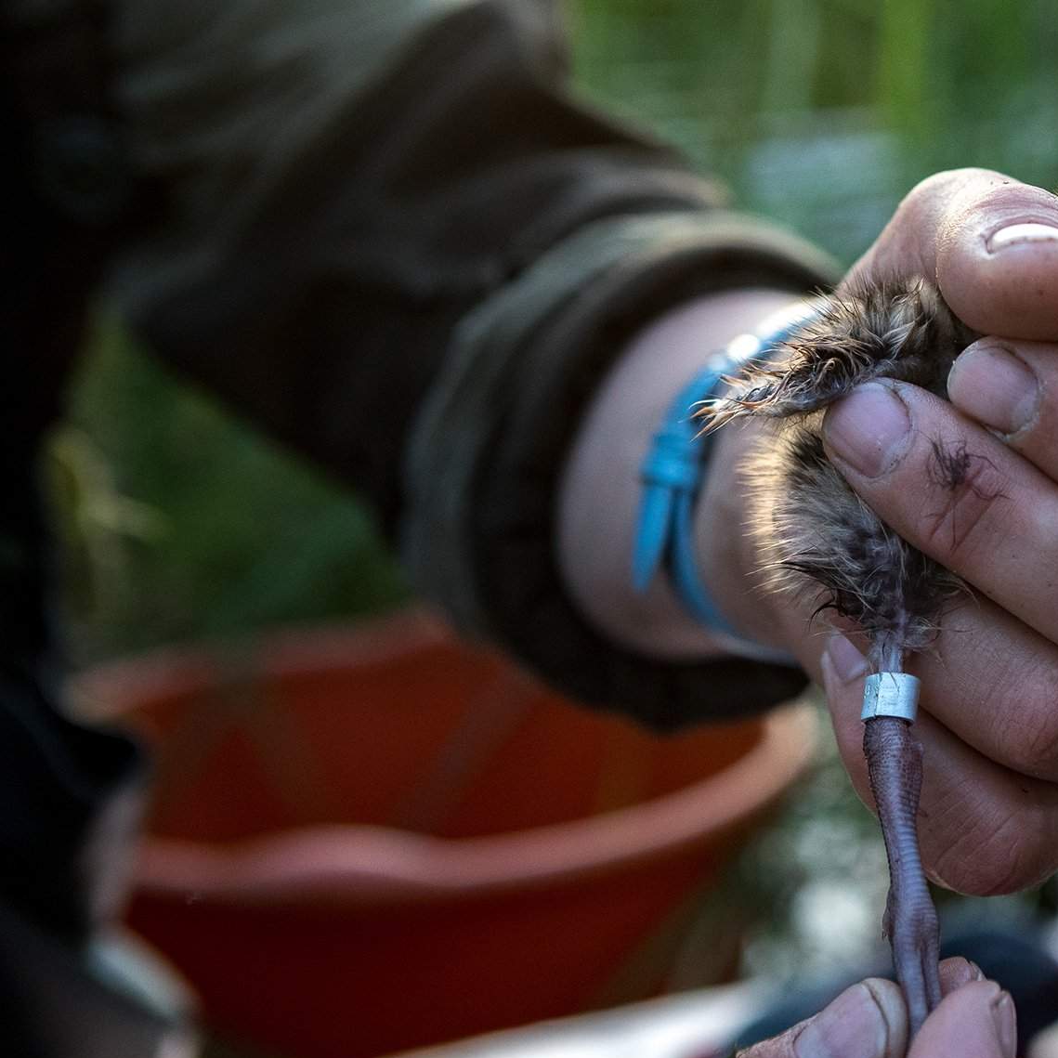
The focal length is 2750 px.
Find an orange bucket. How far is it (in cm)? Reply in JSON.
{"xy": [421, 837], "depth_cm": 114.4}
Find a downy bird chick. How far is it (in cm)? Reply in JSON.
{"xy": [900, 328], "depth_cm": 47.7}
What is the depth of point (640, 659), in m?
0.652
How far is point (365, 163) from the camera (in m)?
0.722
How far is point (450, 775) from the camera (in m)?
1.148
